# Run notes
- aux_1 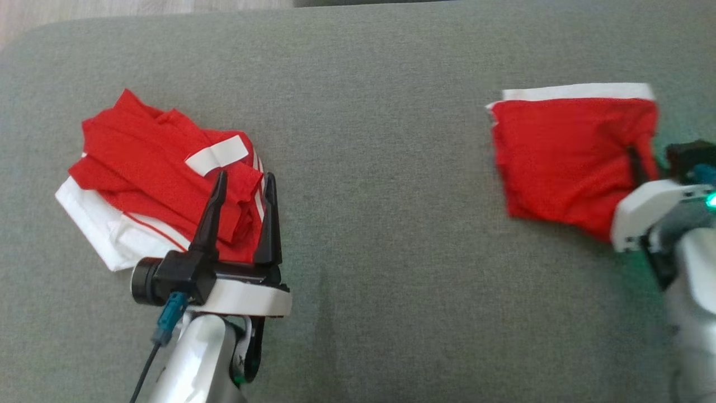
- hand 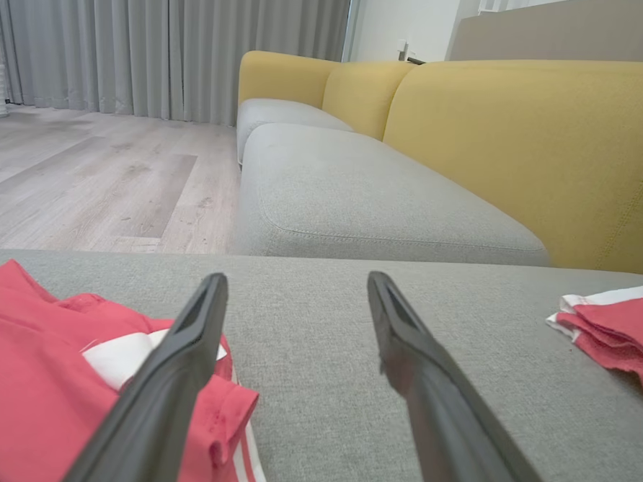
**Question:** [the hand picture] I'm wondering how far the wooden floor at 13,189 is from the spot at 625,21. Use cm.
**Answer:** 206.8 cm.

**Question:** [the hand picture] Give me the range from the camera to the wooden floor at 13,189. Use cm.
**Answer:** 128.5 cm.

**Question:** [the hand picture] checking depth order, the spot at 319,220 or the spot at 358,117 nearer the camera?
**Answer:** The spot at 319,220.

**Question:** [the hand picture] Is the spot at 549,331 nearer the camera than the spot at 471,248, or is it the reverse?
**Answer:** The spot at 549,331.

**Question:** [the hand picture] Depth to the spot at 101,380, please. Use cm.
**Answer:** 13.8 cm.

